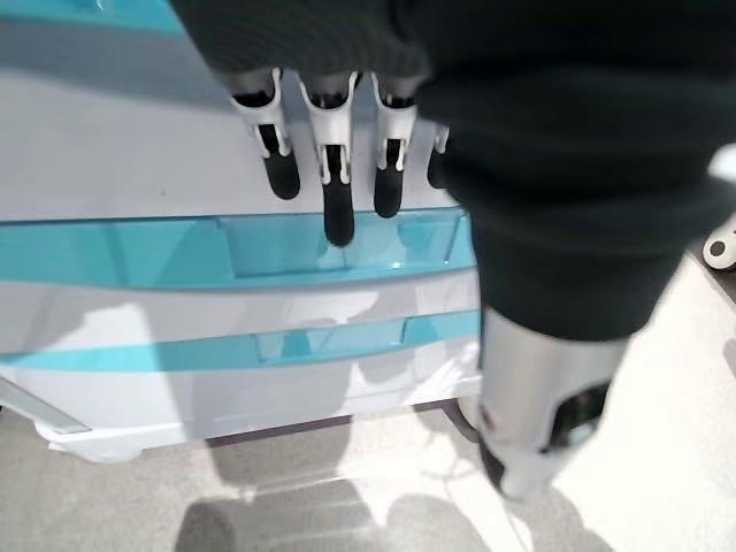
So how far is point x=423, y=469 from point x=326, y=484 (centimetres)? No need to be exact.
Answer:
15 cm.
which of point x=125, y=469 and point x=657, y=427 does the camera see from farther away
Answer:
Point x=657, y=427.
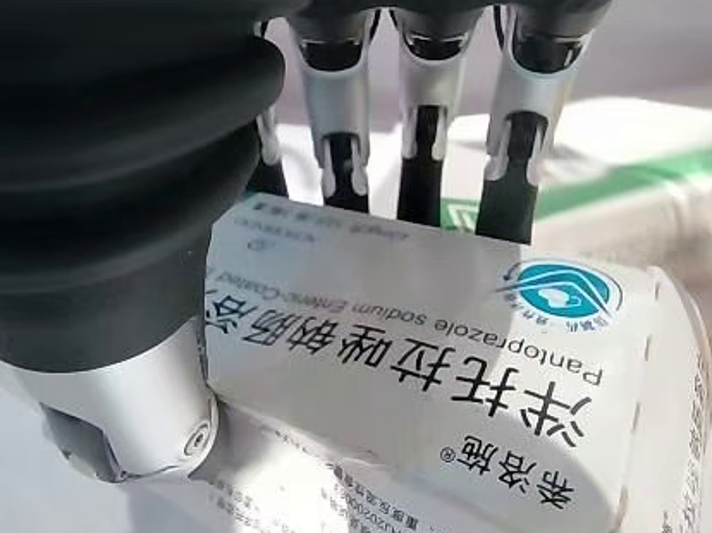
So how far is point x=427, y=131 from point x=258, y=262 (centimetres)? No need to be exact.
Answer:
6 cm.
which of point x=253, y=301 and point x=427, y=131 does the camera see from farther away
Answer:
Point x=427, y=131.
